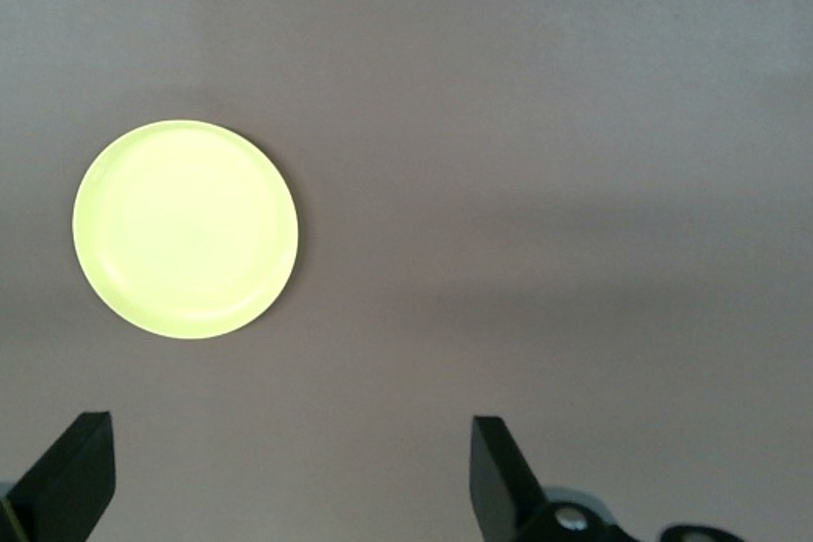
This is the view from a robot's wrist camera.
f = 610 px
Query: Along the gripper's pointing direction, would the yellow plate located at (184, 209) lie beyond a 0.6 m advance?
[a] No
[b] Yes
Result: a
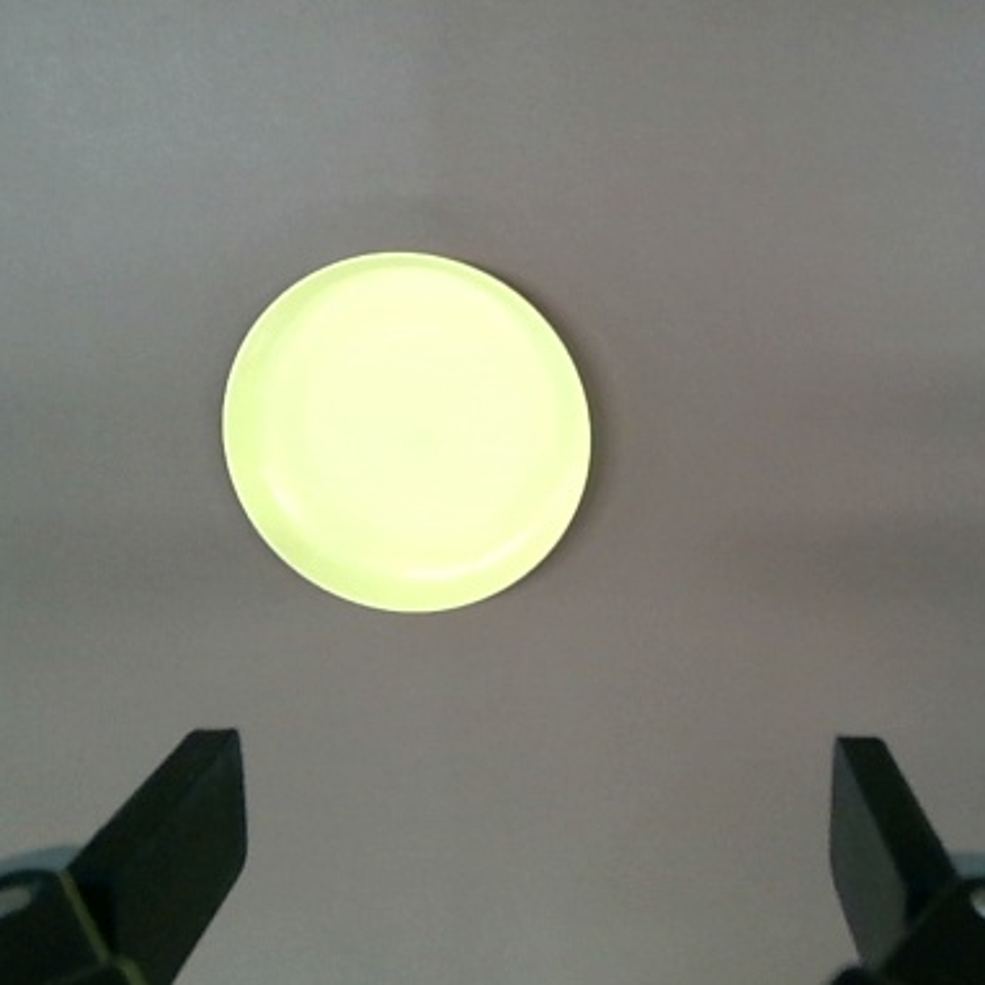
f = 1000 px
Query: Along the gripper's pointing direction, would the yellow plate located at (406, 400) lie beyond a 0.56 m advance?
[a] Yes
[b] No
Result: b
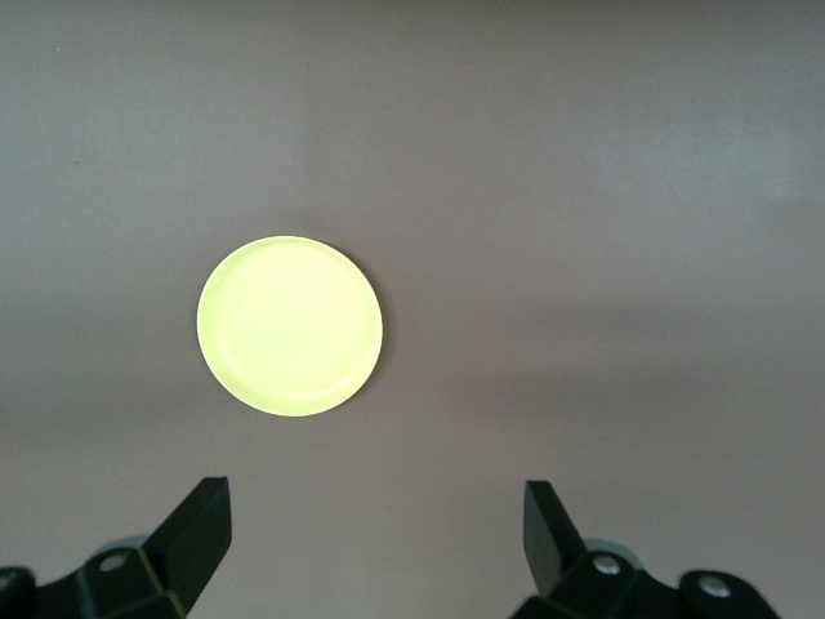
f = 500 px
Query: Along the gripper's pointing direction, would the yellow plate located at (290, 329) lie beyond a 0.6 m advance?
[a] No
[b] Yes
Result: a
